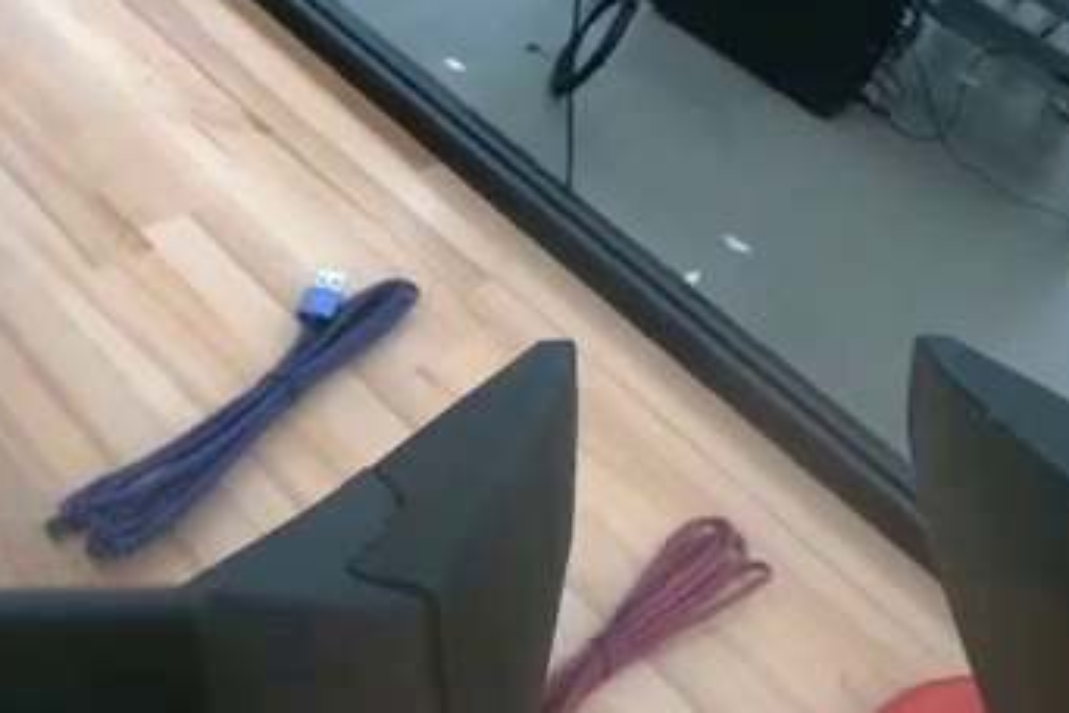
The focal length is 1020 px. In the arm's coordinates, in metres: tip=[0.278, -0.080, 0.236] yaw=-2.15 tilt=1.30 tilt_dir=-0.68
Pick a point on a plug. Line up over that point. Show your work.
Plug: at (323, 298)
Going straight down, the gripper lands: below the image
Error right in the image: about -0.074 m
Error up in the image: about 0.242 m
Image right, in the arm's axes = (cos(yaw), sin(yaw)) = (cos(-2.15), sin(-2.15)) = (-0.547, -0.837)
Image up, in the arm's axes = (-sin(yaw), cos(yaw)) = (0.837, -0.547)
Move = error right * image right + error up * image up = -0.074 * (-0.547, -0.837) + 0.242 * (0.837, -0.547) = (0.243, -0.070) m
Target = tip + move = (0.278, -0.080) + (0.243, -0.070) = (0.521, -0.150) m
Length of the move = sqrt(0.243^2 + (-0.070)^2) = 0.253 m
Lined up before the move (within 0.02 m)? 0.253 >= 0.02, so no
